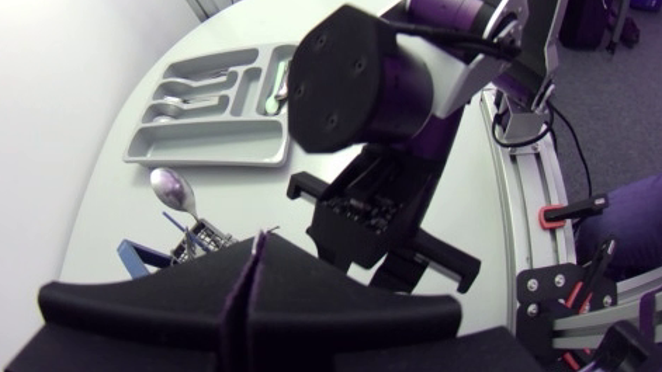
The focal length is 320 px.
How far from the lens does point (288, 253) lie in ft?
0.284

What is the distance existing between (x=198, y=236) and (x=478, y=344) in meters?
0.368

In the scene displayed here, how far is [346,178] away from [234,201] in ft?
1.227

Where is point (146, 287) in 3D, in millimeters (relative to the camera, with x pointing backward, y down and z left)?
(-47, 19, 31)

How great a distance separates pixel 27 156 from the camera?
0.471 meters

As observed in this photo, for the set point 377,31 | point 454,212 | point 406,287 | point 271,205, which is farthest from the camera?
point 271,205

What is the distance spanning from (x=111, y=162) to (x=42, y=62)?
12.80 inches

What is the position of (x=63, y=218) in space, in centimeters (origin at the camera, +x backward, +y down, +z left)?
(-57.3, 9.8, 63.9)

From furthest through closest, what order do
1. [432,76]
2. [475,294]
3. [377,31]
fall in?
1. [475,294]
2. [432,76]
3. [377,31]

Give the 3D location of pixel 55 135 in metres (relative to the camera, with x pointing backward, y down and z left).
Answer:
(-0.549, -0.110, 0.657)

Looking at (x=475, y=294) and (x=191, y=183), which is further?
(x=191, y=183)

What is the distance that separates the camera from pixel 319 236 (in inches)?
6.87

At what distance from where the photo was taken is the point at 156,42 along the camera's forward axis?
902 mm

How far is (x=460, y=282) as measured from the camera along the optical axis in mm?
204

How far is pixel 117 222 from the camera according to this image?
1.828 ft

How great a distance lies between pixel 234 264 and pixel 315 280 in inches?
0.92

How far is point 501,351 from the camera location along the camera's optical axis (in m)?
0.038

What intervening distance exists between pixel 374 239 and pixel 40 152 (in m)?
0.777

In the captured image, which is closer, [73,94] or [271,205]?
[271,205]

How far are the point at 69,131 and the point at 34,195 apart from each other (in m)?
0.198

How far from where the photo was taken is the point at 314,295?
54 millimetres

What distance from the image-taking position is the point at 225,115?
540 millimetres
